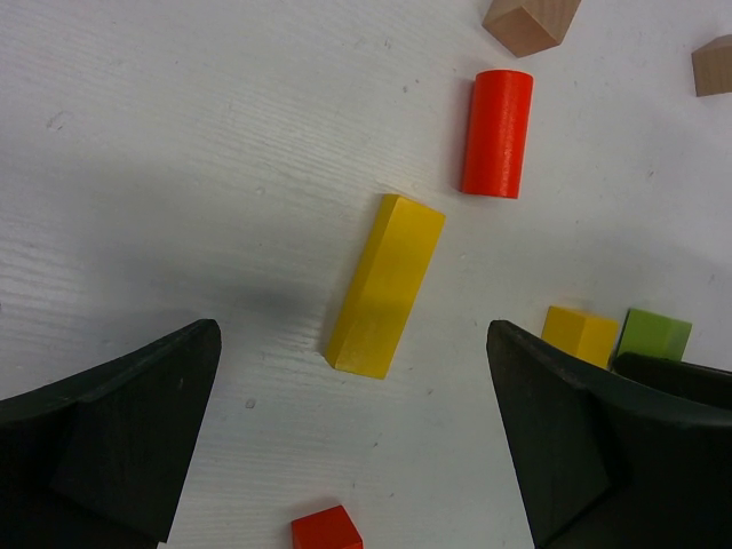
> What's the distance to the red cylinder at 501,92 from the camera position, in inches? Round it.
Approximately 7 inches
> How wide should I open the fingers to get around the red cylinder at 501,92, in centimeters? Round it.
Approximately 2 centimeters
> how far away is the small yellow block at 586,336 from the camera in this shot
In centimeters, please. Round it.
Approximately 22 centimeters
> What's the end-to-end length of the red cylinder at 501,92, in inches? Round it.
Approximately 2 inches
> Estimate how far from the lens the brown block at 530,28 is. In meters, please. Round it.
Approximately 0.18 meters
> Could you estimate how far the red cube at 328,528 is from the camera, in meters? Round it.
Approximately 0.20 meters
